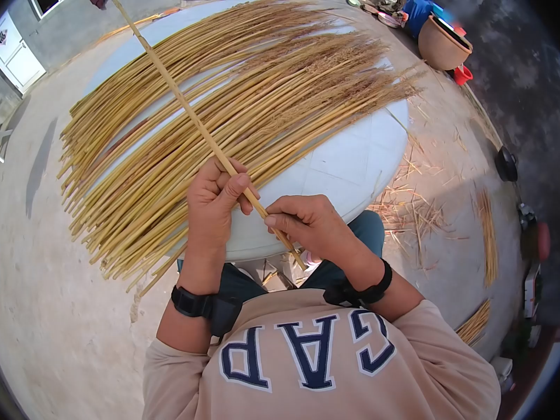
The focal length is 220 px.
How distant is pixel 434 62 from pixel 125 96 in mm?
3154

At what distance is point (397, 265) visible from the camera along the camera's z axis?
1.050 meters

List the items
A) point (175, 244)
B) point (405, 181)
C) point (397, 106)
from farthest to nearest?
point (405, 181), point (397, 106), point (175, 244)

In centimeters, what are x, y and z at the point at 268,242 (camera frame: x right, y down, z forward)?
(-1.7, 4.5, 29.7)

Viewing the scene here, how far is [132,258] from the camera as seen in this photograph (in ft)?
0.883

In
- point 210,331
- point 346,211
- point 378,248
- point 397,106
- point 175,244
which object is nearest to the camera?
point 210,331

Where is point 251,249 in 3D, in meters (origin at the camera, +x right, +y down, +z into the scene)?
(-0.040, 0.056, 0.302)

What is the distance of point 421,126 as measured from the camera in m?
1.331

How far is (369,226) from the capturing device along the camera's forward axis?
54.8 cm

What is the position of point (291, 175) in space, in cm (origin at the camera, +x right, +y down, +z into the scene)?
(1.8, -5.4, 33.8)

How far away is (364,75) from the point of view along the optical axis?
1.305 ft

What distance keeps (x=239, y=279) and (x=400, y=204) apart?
1032mm

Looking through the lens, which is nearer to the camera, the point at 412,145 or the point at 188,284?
the point at 188,284

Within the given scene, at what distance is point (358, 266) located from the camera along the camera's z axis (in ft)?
0.814

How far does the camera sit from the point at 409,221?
111.1 centimetres

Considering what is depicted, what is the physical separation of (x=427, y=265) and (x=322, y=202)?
1.260 m

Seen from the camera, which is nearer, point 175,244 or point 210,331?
point 210,331

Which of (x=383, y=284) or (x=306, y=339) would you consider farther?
(x=383, y=284)

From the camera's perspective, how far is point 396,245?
3.520 feet

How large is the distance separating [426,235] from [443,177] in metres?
0.512

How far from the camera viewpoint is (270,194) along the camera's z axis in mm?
333

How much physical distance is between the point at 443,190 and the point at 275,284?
1305mm

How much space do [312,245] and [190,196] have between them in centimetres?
14.8
